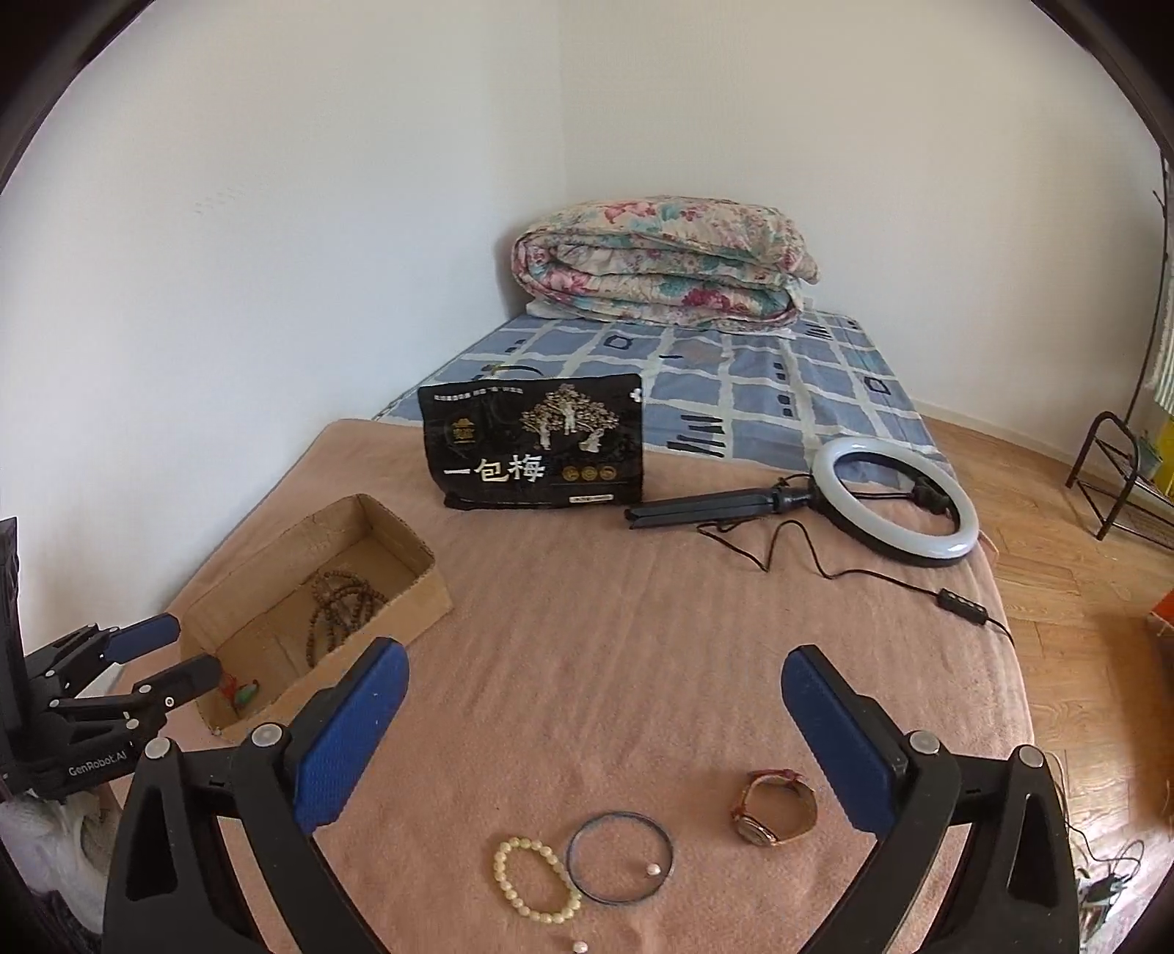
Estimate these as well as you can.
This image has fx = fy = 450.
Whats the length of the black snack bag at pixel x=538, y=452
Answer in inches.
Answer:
About 9.3 in, I think.
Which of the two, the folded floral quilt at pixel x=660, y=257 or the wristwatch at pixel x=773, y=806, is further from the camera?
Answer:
It's the folded floral quilt.
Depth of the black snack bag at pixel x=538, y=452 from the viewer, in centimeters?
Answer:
It's roughly 47.6 cm from the lens.
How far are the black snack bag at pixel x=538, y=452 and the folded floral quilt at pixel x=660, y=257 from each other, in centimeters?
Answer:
roughly 75.2 cm
